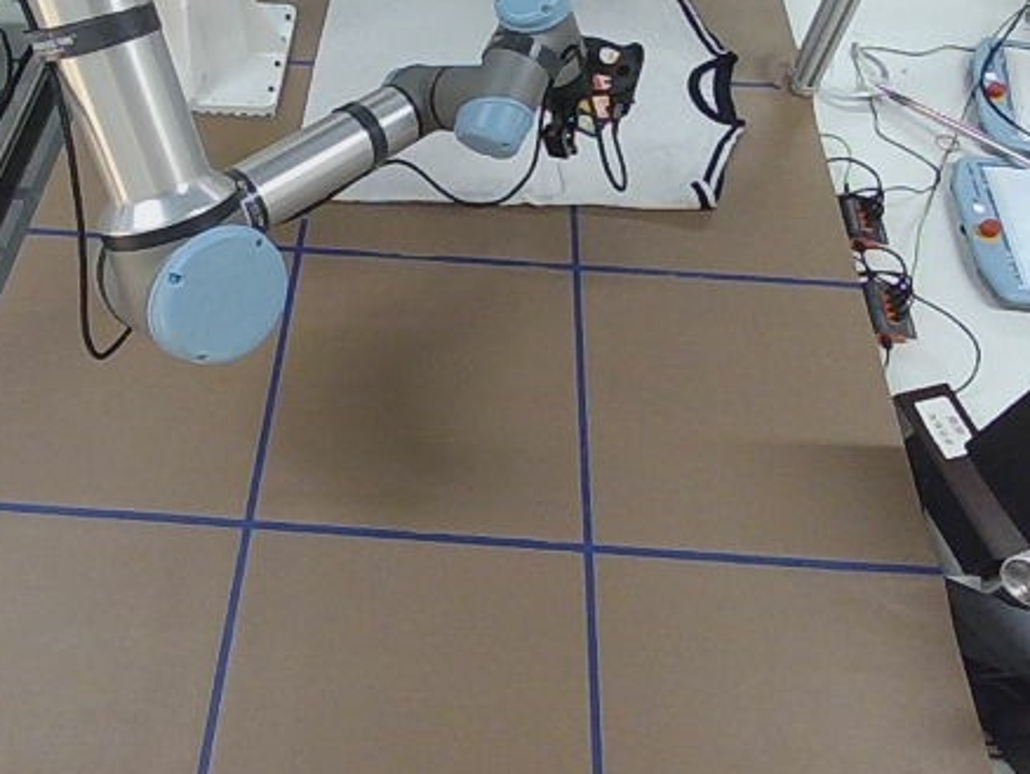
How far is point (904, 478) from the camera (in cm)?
105.9
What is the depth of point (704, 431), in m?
1.09
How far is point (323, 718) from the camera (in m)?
0.91
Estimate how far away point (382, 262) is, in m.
1.24
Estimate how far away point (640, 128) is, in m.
1.39
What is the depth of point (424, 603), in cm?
97.3
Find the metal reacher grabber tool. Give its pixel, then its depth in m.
(871, 74), 1.621 m
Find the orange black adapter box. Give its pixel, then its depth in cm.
(861, 212), 138.4 cm
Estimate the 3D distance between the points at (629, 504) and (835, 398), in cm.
32.1
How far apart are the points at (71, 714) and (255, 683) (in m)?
0.19
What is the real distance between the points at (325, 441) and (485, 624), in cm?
29.0
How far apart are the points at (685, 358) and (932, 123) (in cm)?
78.2
